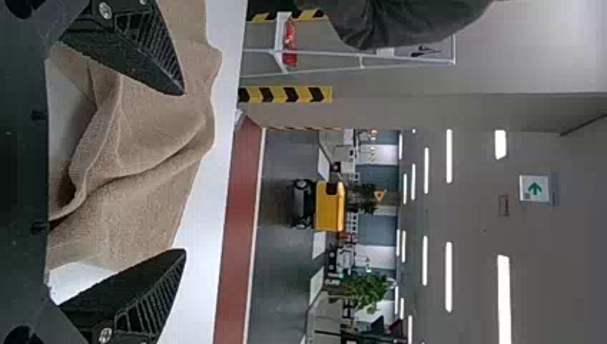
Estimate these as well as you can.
Could you estimate how far the surface at [364, 224] is from the camera?
Answer:
~10.31 metres.
How far is the surface at [401, 69] located from the surface at [567, 165]?
Answer:
~1.69 metres.
Of the two, the surface at [531, 73] and the surface at [567, 165], which one is farther back?
Answer:
The surface at [567, 165].
does the surface at [463, 321] sit closer to the lens than the surface at [32, 70] does
Answer:
No.
What's the depth of the surface at [401, 69] in this frame?
Answer:
~2.15 metres.
